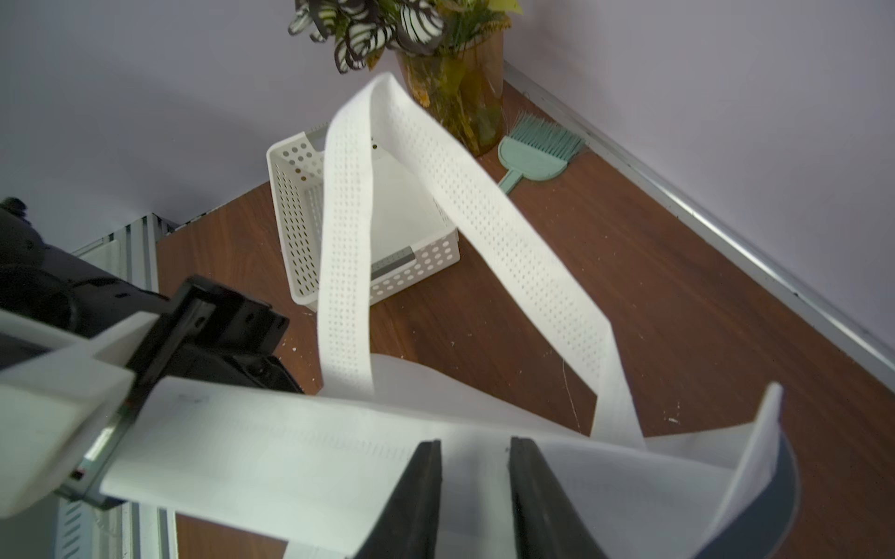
vertical aim offset for the white loop handle, gripper frame: Up: 8.7 centimetres
Aim at the bag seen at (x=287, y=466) image vertical direction: Down
the white loop handle forward distance from tips along the gripper's axis: 8.3 centimetres
side shift to align with the bag: Left: 6.2 centimetres
the white loop handle lateral offset from jaws: Left: 3.3 centimetres
